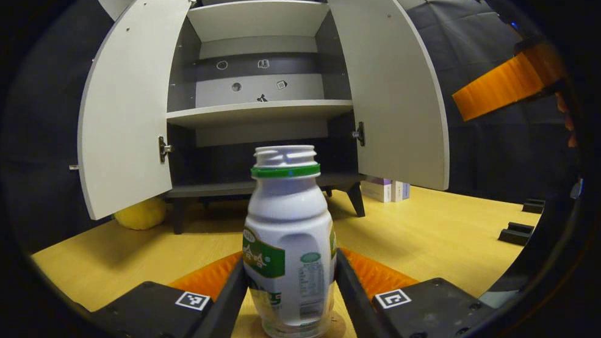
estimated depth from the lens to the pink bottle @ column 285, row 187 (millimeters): Not in the image.
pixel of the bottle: column 289, row 255
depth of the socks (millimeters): Not in frame.
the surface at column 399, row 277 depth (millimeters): 88
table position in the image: column 439, row 230
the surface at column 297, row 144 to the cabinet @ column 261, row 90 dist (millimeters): 278
